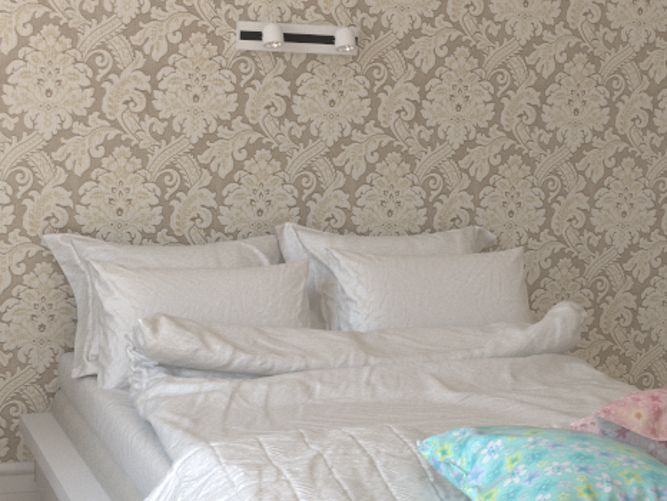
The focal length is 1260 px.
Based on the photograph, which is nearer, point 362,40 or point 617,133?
point 362,40

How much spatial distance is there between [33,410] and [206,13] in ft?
3.53

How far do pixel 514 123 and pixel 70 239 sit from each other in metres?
1.27

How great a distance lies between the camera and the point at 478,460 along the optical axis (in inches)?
75.2

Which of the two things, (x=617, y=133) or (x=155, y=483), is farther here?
(x=617, y=133)

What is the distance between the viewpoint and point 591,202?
12.0ft

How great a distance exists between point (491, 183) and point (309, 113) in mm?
578

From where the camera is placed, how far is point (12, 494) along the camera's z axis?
122 inches

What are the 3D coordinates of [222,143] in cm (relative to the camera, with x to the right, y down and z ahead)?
(-28, -27, 319)

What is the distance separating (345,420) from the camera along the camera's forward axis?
2486mm

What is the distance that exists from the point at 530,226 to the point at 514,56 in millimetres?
478

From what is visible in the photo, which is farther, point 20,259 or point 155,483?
point 20,259

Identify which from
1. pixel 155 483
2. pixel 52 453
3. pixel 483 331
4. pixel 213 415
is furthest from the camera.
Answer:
pixel 483 331

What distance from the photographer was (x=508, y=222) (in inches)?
140

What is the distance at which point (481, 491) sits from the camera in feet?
6.11

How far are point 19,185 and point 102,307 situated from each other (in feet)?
1.32

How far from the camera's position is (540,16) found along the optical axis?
3495mm

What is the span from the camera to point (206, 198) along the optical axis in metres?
3.19

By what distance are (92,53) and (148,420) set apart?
1009mm

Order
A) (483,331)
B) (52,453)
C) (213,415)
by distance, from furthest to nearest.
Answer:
(483,331), (52,453), (213,415)

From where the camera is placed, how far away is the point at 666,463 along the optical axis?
199 cm

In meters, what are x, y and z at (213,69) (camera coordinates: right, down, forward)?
(-0.30, -0.46, 3.15)

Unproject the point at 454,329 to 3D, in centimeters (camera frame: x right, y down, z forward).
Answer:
(28, 19, 300)
